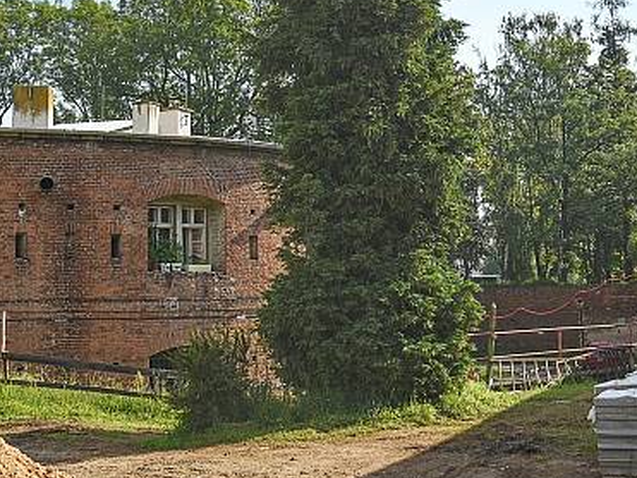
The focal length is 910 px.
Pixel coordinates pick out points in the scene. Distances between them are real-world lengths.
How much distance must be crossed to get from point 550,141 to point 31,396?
90.3 ft

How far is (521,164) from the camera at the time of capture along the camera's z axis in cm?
3908

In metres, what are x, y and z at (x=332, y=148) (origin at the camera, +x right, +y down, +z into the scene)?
(0.21, -1.43, 14.41)

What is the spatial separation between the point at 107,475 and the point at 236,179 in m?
12.3

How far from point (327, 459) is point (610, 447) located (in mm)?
3587

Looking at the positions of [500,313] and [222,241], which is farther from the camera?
[500,313]

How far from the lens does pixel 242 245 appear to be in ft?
72.7

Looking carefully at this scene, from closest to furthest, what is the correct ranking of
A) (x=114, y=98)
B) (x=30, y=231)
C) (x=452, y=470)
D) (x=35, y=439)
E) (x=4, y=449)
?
(x=4, y=449)
(x=452, y=470)
(x=35, y=439)
(x=30, y=231)
(x=114, y=98)

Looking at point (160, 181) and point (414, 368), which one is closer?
point (414, 368)

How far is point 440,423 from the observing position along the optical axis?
13700mm

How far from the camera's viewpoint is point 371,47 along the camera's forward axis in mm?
14309

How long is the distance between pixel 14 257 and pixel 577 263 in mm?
29960

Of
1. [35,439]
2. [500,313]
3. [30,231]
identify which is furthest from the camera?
[500,313]

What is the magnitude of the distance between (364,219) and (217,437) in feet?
13.3

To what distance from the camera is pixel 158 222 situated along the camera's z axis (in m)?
21.5

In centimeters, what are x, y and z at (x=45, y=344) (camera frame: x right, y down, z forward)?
(-614, 237, 2028)

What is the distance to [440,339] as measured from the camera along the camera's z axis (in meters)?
14.5

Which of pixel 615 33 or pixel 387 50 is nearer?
pixel 387 50

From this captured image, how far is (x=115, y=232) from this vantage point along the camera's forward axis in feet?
68.5

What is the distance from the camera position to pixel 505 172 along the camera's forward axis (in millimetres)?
39568

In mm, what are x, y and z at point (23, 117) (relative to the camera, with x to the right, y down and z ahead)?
(-7540, -3094, 22925)

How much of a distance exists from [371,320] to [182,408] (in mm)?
3113

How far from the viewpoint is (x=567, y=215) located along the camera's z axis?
126 feet
